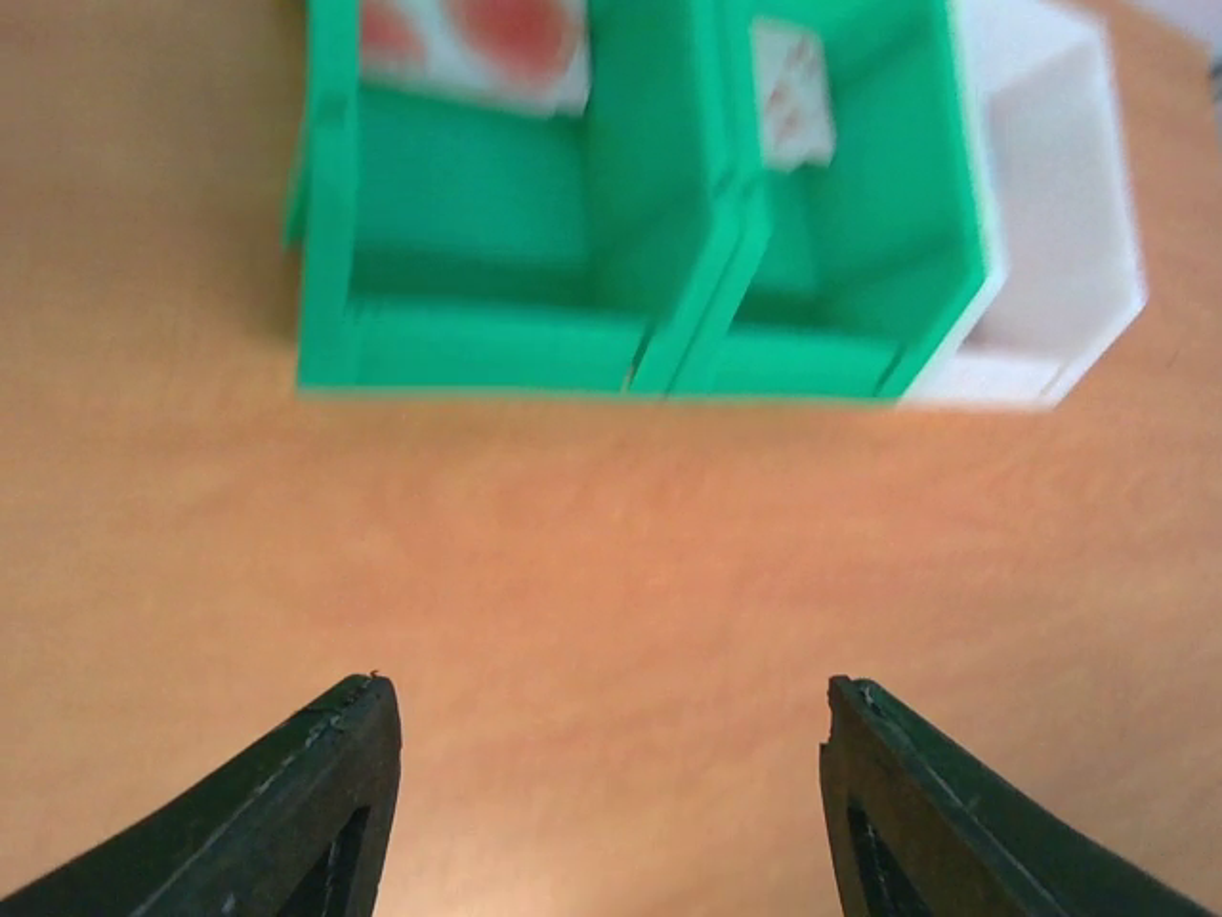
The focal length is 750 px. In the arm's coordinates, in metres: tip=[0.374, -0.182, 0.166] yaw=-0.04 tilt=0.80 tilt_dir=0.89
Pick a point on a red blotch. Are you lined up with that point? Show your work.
Red blotch: pixel (527, 39)
Where the gripper would land if lowered vertically: (345, 630)
Error right in the image ~ 0.047 m
Error up in the image ~ 0.209 m
Image right, in the arm's axes = (cos(yaw), sin(yaw)) = (cos(-0.04), sin(-0.04)) = (0.999, -0.040)
Image up, in the arm's axes = (-sin(yaw), cos(yaw)) = (0.040, 0.999)
Move = error right * image right + error up * image up = 0.047 * (0.999, -0.040) + 0.209 * (0.040, 0.999) = (0.055, 0.207) m
Target = tip + move = (0.374, -0.182) + (0.055, 0.207) = (0.429, 0.025) m
Distance to move = sqrt(0.055**2 + 0.207**2) = 0.214 m
Lined up (within 0.02 m)? 0.214 >= 0.02, so no
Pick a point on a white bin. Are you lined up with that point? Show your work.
White bin: pixel (1051, 314)
Where the gripper would land if lowered vertically: (345, 630)
Error right in the image ~ 0.321 m
Error up in the image ~ 0.147 m
Image right, in the arm's axes = (cos(yaw), sin(yaw)) = (cos(-0.04), sin(-0.04)) = (0.999, -0.040)
Image up, in the arm's axes = (-sin(yaw), cos(yaw)) = (0.040, 0.999)
Move = error right * image right + error up * image up = 0.321 * (0.999, -0.040) + 0.147 * (0.040, 0.999) = (0.327, 0.134) m
Target = tip + move = (0.374, -0.182) + (0.327, 0.134) = (0.701, -0.048) m
Distance to move = sqrt(0.327**2 + 0.134**2) = 0.353 m
Lined up (within 0.02 m)? 0.353 >= 0.02, so no
